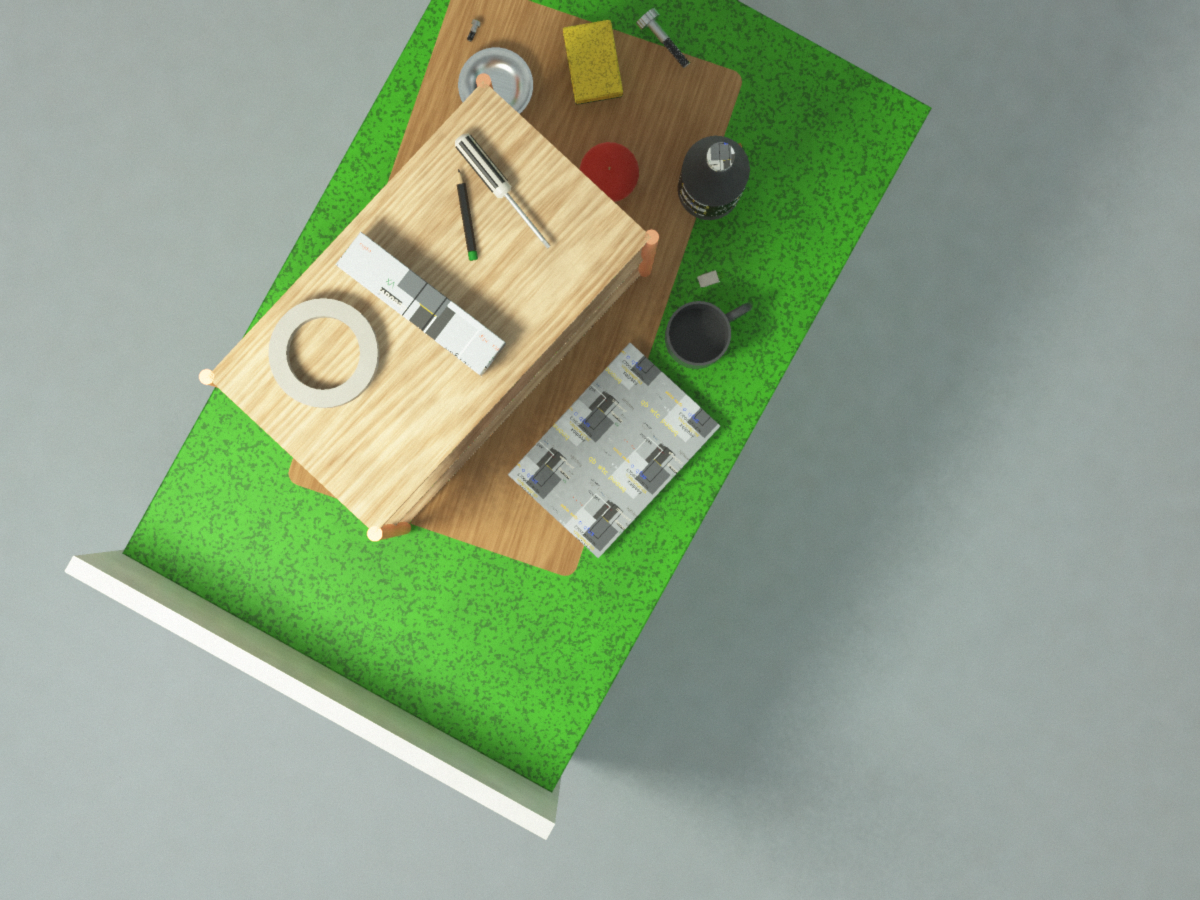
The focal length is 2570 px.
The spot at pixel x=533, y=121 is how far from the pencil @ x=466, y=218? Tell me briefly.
Roughly 45 centimeters in a straight line.
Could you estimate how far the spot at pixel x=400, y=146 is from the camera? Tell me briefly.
About 308 centimeters.
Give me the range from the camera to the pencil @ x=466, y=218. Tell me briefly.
About 266 centimeters from the camera.
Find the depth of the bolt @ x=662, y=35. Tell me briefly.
Depth: 306 centimeters.
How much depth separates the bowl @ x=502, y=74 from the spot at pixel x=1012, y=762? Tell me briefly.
About 66 centimeters further away.
